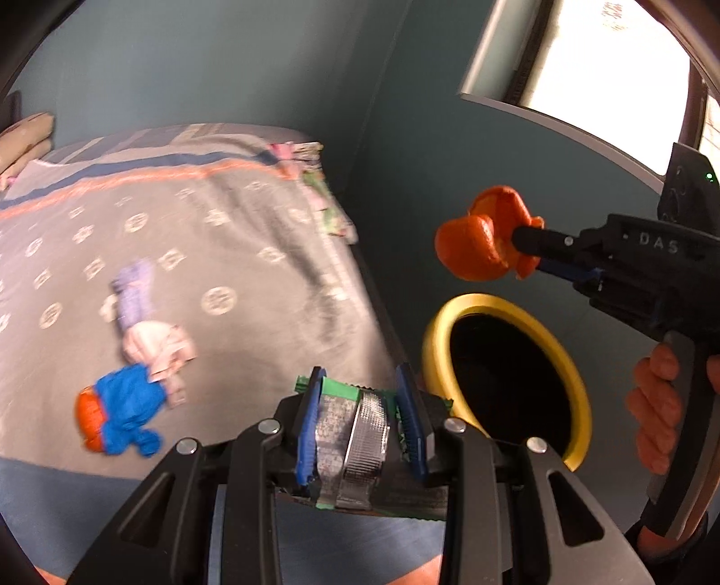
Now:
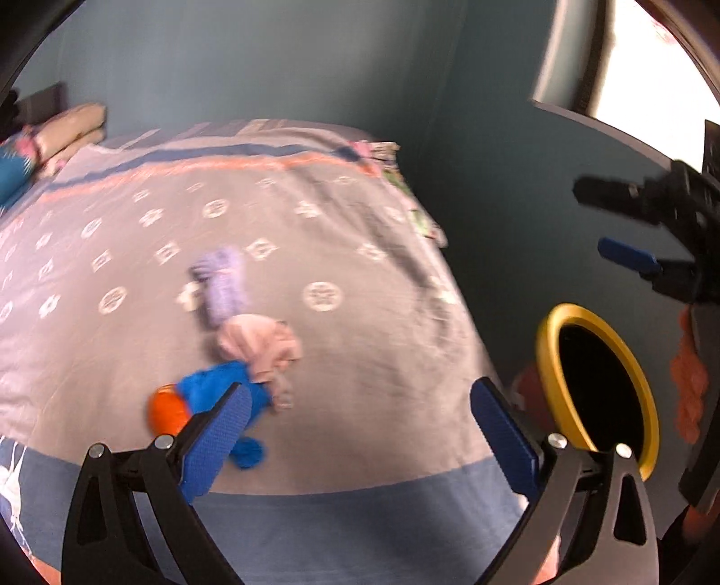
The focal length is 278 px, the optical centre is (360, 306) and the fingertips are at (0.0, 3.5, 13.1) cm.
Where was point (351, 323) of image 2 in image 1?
[242, 324]
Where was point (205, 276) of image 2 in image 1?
[120, 289]
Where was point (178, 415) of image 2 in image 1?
[95, 411]
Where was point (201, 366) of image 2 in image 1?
[113, 369]
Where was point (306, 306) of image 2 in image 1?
[203, 311]
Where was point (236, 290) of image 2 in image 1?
[142, 300]
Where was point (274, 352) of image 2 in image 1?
[167, 354]
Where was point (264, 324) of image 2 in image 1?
[160, 329]
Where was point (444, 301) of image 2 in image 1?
[335, 298]
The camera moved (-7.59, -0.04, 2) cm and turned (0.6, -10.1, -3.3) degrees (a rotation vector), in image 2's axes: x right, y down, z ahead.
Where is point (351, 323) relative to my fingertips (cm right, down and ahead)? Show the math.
Match in image 1: (242, 324)
Lens distortion: too large to triangulate
Depth ≈ 31.1 cm
Right of the camera = (x - centre x) * depth / focal length = (351 - 360) * 31.1 / 278 = -1.0 cm
Down from the camera = (y - centre y) * depth / focal length = (323 - 306) * 31.1 / 278 = 1.9 cm
Offset = (right, down, depth) - fingertips = (-1.0, 1.9, 31.1) - (0.0, 3.5, 13.1) = (-1.0, -1.6, 18.0) cm
Between the fingers? no
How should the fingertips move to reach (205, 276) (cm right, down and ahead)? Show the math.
Match in image 1: (120, 289)
Lens distortion: too large to triangulate
Depth ≈ 29.5 cm
Right of the camera ≈ -18.6 cm
Down from the camera ≈ -3.5 cm
Offset = (right, down, depth) - fingertips = (-18.6, -3.5, 29.5) - (0.0, 3.5, 13.1) = (-18.6, -7.0, 16.4) cm
Between the fingers? no
